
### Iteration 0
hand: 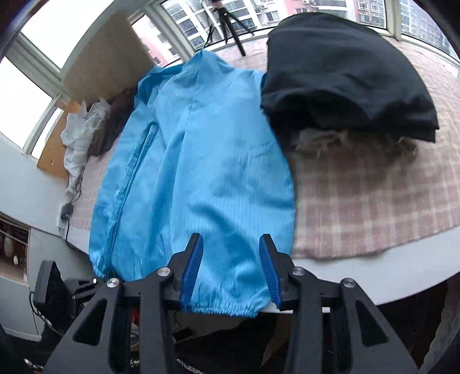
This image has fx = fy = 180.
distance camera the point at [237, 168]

27.0 cm

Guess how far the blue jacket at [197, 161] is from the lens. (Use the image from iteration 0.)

30.3 cm


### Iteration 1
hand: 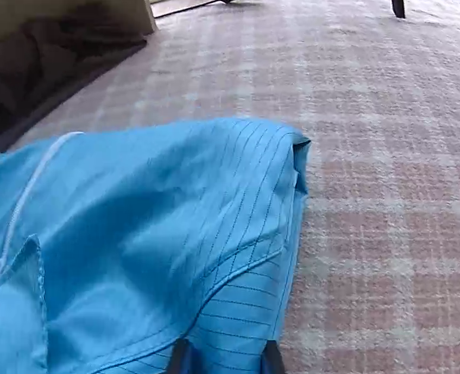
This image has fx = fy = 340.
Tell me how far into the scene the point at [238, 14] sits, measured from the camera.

38.4 cm

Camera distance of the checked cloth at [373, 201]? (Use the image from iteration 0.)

17.4 cm

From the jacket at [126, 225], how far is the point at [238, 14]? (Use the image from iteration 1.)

34.1 cm

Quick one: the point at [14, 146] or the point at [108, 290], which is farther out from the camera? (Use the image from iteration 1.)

the point at [14, 146]

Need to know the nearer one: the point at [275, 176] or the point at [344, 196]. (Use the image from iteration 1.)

the point at [275, 176]

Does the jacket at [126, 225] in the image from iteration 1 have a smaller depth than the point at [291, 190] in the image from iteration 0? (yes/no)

yes

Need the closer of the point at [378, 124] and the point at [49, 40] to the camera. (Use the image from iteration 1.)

the point at [378, 124]

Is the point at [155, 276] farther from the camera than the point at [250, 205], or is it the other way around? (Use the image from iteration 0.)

the point at [250, 205]

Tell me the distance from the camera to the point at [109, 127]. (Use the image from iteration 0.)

53.1 cm

